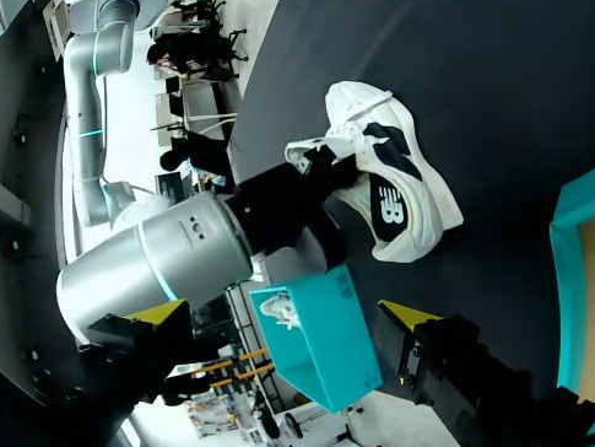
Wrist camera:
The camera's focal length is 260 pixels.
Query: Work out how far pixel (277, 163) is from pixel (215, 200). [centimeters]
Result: 53.7
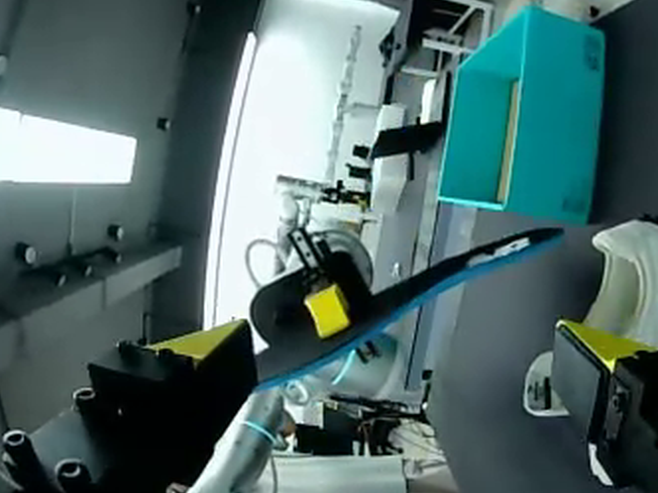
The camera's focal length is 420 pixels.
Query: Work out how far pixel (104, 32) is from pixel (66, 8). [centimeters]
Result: 63.6
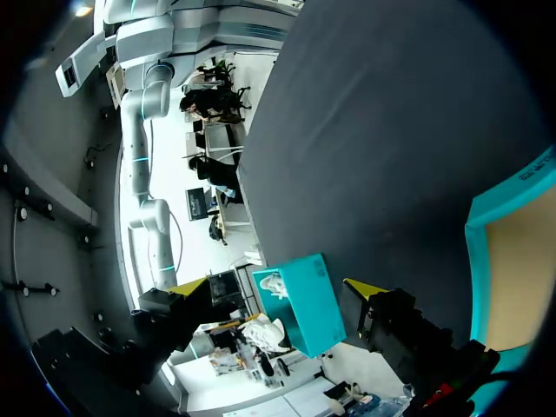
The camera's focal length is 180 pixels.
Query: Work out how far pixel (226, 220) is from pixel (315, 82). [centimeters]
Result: 315.7
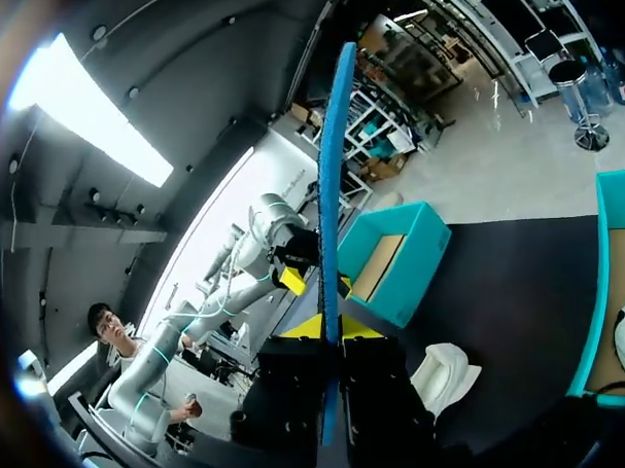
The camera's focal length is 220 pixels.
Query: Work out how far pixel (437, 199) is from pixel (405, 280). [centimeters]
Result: 189.7
